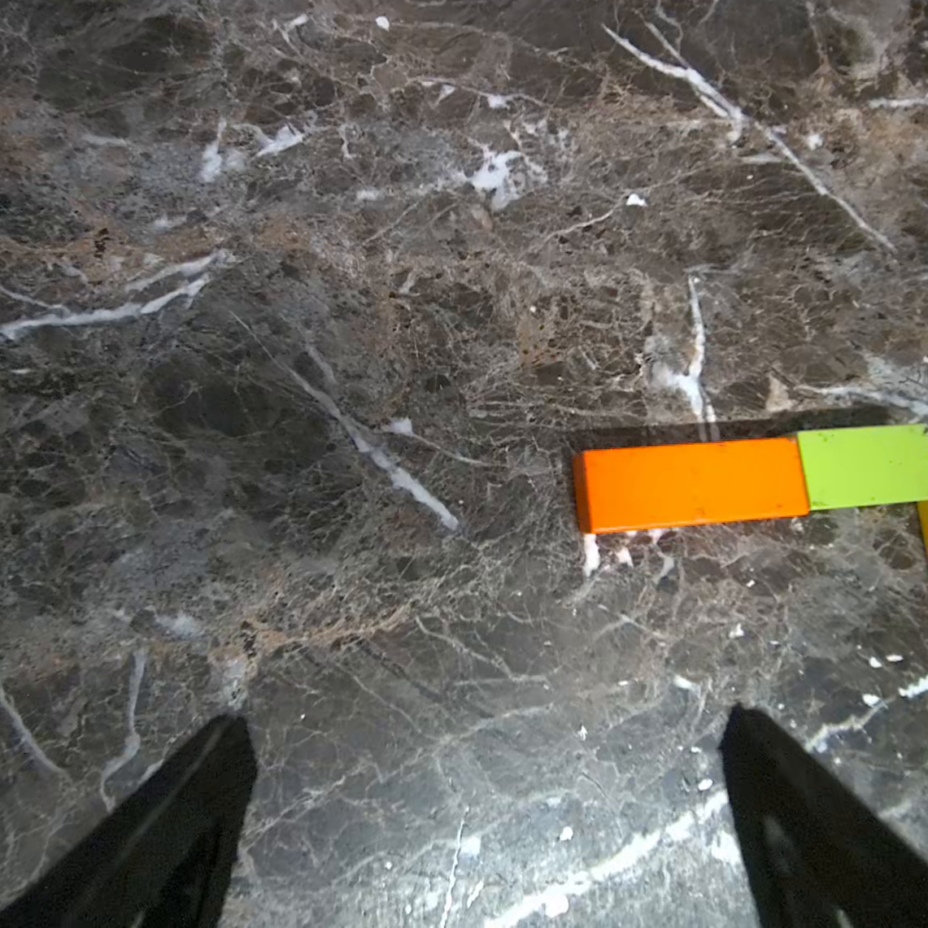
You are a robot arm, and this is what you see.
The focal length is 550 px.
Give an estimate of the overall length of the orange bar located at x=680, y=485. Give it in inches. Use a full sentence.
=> A ruler laid along the orange bar located at x=680, y=485 would read about 3.6in.
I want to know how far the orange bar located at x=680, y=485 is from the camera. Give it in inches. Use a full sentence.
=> The orange bar located at x=680, y=485 sits 8.2in from the camera.
